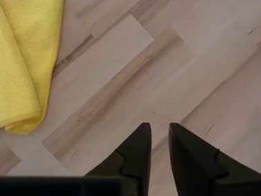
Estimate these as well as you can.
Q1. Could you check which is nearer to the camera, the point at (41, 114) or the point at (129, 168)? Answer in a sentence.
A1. The point at (129, 168) is closest.

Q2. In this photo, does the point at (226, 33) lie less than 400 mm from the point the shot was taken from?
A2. Yep

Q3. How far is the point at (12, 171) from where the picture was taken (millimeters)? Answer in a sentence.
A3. It's 258 mm away.

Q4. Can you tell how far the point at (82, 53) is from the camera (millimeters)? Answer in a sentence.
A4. The point at (82, 53) sits about 260 mm away.

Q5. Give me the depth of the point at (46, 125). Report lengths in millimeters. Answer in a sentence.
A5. That's 260 mm.

